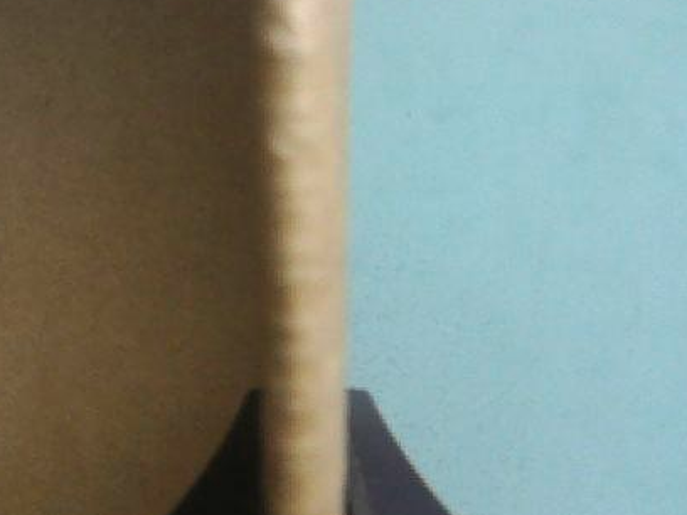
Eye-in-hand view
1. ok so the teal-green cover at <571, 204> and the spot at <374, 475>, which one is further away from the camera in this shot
The teal-green cover at <571, 204>.
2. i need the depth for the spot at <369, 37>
18.7 in.
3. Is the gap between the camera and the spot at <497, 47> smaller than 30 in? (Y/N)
Y.
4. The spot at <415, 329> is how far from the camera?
17.0 in.
